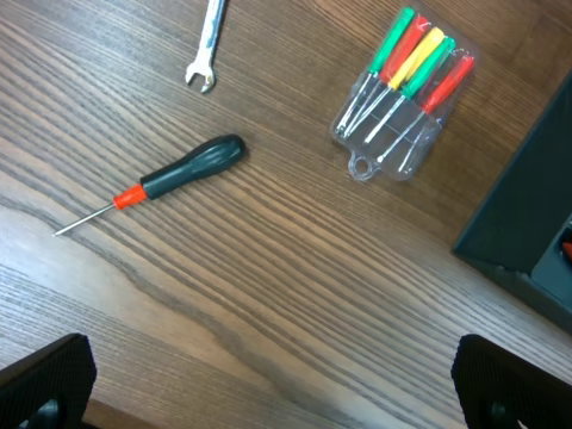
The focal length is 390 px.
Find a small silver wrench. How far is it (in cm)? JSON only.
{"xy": [200, 67], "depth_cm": 27.0}
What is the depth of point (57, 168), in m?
0.270
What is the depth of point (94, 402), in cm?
29.3
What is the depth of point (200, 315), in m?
0.295
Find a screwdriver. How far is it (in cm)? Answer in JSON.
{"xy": [219, 153], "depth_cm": 26.4}
